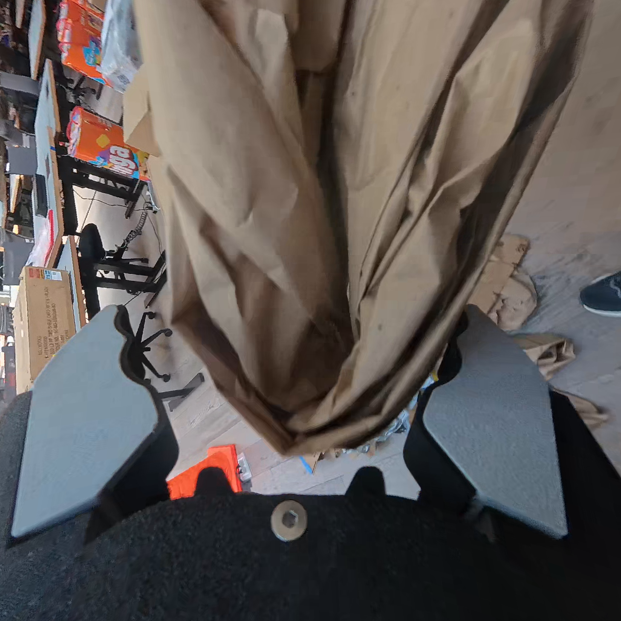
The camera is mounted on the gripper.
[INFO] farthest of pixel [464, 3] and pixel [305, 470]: pixel [305, 470]
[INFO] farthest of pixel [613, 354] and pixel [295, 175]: pixel [613, 354]
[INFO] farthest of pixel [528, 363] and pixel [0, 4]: pixel [0, 4]
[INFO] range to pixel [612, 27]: 94 cm
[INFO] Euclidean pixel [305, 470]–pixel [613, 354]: 130 cm
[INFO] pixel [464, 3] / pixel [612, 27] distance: 140 cm
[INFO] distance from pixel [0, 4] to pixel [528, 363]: 747 cm
